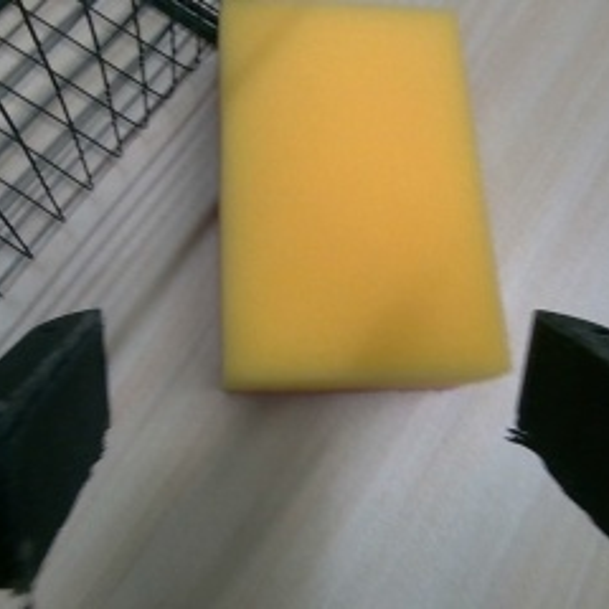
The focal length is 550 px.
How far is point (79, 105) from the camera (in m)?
0.170
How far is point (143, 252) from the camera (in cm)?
16.1
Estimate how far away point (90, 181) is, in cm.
16.2
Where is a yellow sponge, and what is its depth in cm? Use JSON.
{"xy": [361, 308], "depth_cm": 13.1}
